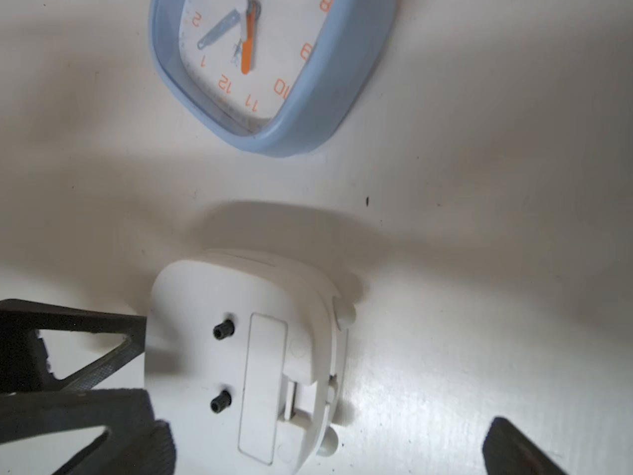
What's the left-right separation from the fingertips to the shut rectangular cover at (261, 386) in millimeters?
left by 27 millimetres
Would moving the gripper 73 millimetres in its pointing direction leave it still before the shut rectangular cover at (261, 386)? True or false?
false
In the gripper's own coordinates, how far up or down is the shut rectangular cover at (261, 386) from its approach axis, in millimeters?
down by 23 millimetres
